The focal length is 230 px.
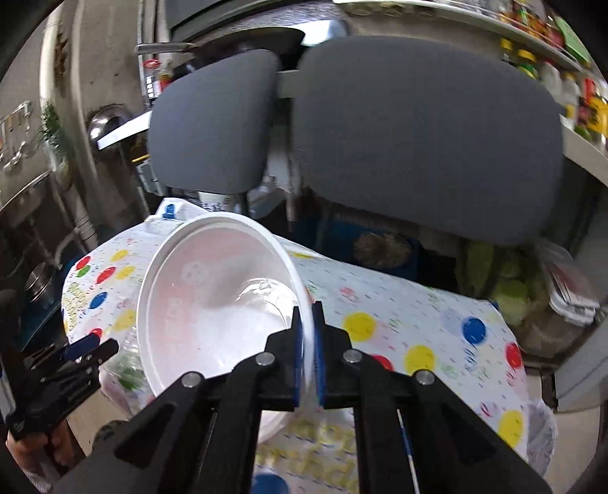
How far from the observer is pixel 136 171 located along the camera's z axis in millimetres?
842

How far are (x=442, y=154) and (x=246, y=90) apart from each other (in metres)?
0.295

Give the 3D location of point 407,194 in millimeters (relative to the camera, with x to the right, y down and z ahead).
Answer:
(135, -80, 274)

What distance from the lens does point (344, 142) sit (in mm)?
277

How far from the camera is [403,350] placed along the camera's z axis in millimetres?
223

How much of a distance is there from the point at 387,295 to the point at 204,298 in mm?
225

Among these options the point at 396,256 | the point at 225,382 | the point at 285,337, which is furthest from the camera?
the point at 396,256

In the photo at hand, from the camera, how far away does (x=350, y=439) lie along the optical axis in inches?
5.97

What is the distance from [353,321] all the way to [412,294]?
9.8 centimetres

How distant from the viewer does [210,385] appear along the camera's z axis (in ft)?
0.219

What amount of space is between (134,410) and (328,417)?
0.208m

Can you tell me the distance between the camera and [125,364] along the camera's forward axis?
7.66 inches

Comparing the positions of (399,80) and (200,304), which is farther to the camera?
(399,80)

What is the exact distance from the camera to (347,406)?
0.064m

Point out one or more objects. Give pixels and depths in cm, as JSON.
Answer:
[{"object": "white bowl", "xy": [213, 289], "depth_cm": 17.5}, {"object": "cloth", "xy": [418, 315], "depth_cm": 26.0}]

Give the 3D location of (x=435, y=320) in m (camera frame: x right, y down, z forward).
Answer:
(0.166, 0.080, 0.251)

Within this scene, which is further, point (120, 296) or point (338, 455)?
point (120, 296)

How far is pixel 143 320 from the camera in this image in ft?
0.506
